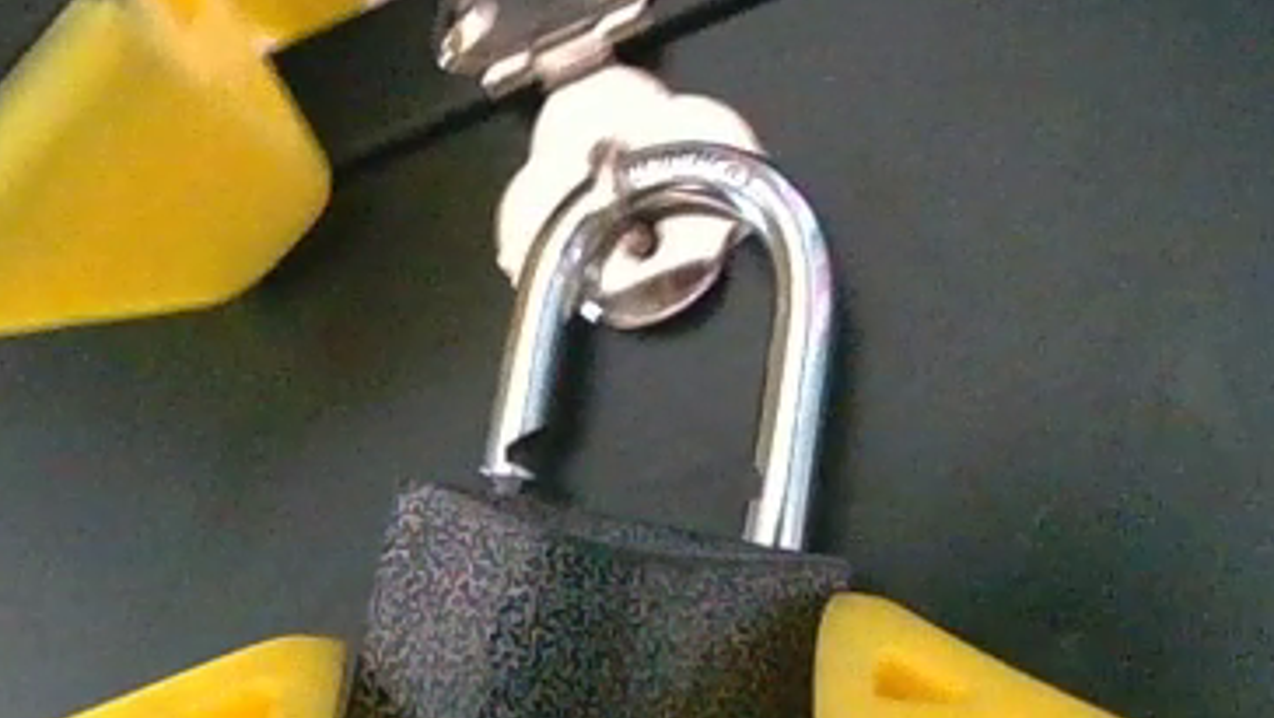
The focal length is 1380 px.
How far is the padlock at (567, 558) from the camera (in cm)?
9.2
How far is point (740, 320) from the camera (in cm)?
11.6
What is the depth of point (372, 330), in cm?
12.7
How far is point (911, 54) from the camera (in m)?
0.12
